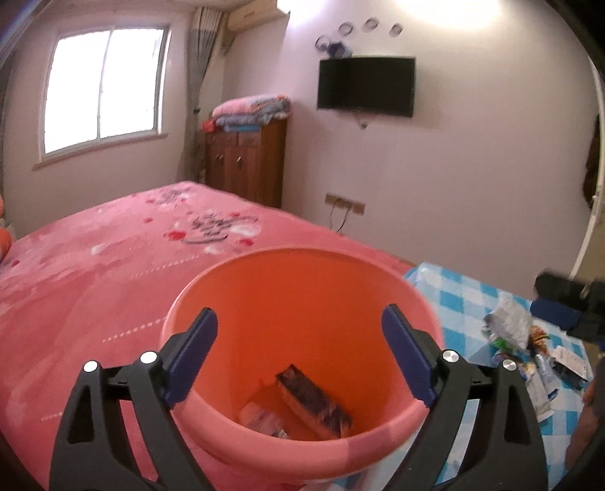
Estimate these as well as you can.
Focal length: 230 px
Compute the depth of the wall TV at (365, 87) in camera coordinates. 1.22 meters
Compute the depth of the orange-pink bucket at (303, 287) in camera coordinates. 0.26 meters
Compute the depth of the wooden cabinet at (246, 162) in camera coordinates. 1.87 meters
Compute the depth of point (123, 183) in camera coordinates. 1.80 meters
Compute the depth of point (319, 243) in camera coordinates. 0.75 meters
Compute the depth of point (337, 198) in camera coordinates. 1.77 meters
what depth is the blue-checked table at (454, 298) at 0.37 meters
